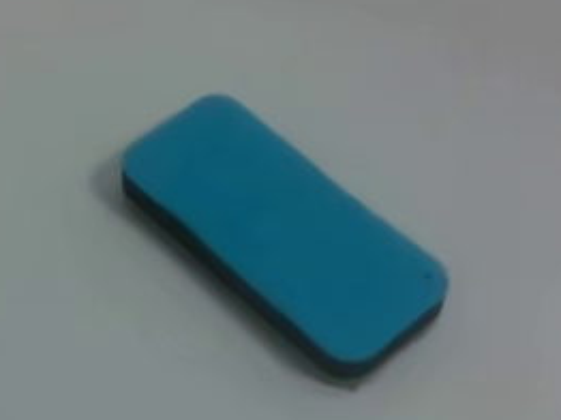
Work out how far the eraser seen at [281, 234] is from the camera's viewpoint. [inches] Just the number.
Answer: 15.3
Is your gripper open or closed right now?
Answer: Can't tell, gripper not in view
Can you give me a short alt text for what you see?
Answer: A rounded rectangular block with a blue top and dark sides rests on a plain pale surface.
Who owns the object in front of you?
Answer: I can't tell who owns it from this photo.
